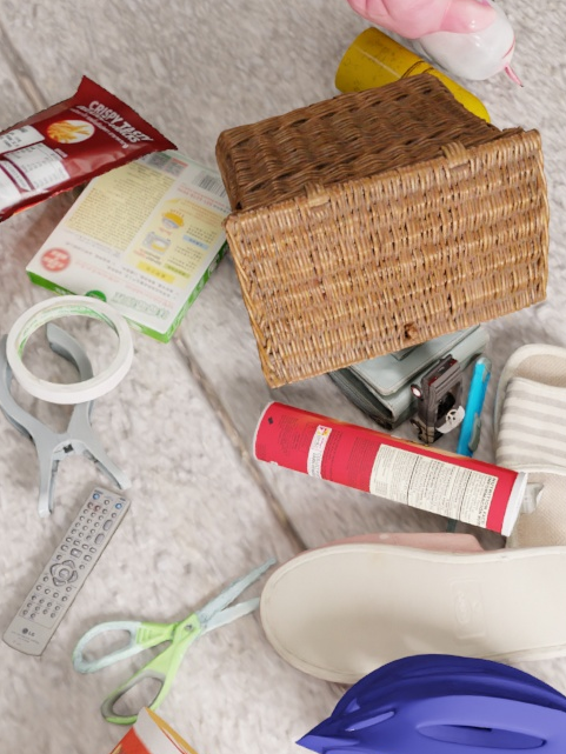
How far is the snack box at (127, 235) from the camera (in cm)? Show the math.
Edge pixels: (188, 157), (99, 299)
Real size across the line of sight: about 14.6 cm
Apparent size = sqrt((188 - 99)^2 + (299 - 157)^2) = 168 px
Focal length: about 1080 px
Depth = focal length * real size / apparent size = 1080 * 14.6 / 168 = 93.9 cm
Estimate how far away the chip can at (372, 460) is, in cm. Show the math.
Edge pixels: (257, 426), (521, 506)
Real size across the line of sight: about 21.9 cm
Apparent size = sqrt((521 - 257)^2 + (506 - 426)^2) = 276 px
Depth = focal length * real size / apparent size = 1080 * 21.9 / 276 = 85.7 cm
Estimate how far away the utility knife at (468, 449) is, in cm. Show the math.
Edge pixels: (485, 356), (448, 531)
Real size across the line of sight: about 15.2 cm
Apparent size = sqrt((485 - 448)^2 + (531 - 356)^2) = 179 px
Depth = focal length * real size / apparent size = 1080 * 15.2 / 179 = 91.7 cm
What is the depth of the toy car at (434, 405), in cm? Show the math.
Edge pixels: (459, 360), (418, 439)
Real size across the line of sight: about 7.4 cm
Apparent size = sqrt((459 - 418)^2 + (439 - 360)^2) = 89 px
Depth = focal length * real size / apparent size = 1080 * 7.4 / 89 = 89.8 cm
